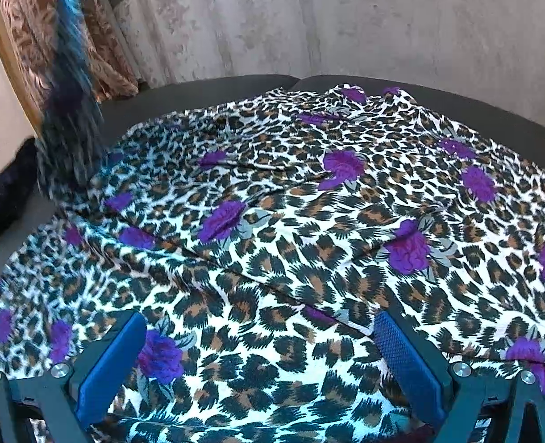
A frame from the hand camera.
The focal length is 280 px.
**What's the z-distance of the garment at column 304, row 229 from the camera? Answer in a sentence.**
The garment at column 304, row 229 sits 150 millimeters from the camera.

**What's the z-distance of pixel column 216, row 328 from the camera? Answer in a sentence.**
The estimated depth of pixel column 216, row 328 from the camera is 123 millimeters.

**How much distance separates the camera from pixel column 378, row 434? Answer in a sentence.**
The distance between the lens and pixel column 378, row 434 is 75 millimeters.

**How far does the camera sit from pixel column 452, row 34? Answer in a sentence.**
The distance between the lens and pixel column 452, row 34 is 267 millimeters.

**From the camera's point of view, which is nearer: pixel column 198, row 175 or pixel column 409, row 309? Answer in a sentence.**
Between pixel column 198, row 175 and pixel column 409, row 309, the lens is nearest to pixel column 409, row 309.

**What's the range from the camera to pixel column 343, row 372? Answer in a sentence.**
Measured from the camera, pixel column 343, row 372 is 102 millimeters away.

